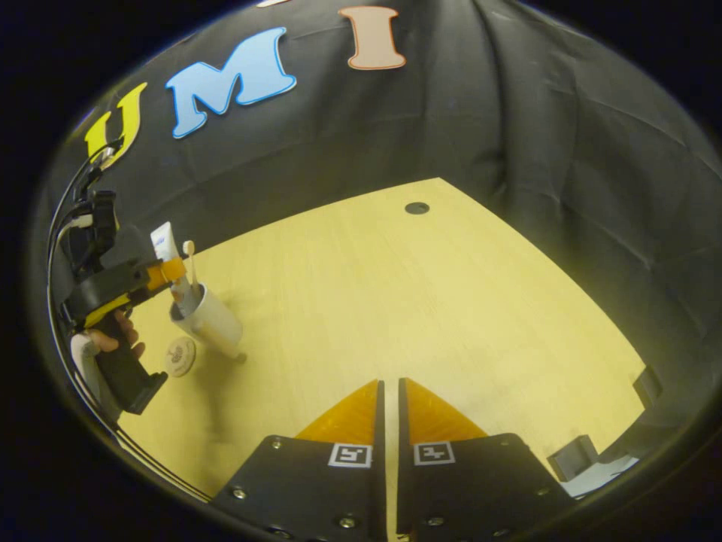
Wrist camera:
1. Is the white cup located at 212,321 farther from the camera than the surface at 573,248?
Nope
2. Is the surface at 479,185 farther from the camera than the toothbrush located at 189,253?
Yep
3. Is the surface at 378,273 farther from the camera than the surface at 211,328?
Yep
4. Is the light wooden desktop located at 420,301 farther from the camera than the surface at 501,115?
Nope
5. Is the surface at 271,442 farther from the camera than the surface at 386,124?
Nope
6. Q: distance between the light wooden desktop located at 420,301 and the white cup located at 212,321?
Approx. 29.5cm
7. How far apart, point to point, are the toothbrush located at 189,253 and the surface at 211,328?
Approx. 12.6cm
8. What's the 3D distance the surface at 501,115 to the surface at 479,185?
Approx. 25.3cm
